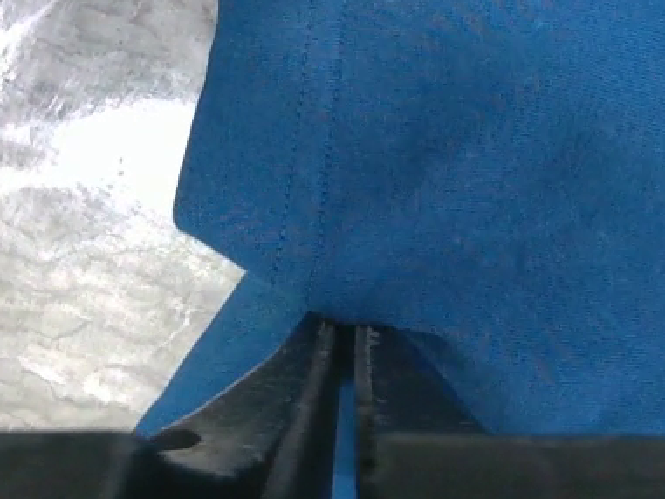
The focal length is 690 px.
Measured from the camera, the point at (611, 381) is 15 cm away.
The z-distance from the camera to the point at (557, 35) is 13 cm.
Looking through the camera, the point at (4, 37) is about 14 cm away.
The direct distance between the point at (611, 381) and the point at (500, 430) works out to 3 cm.
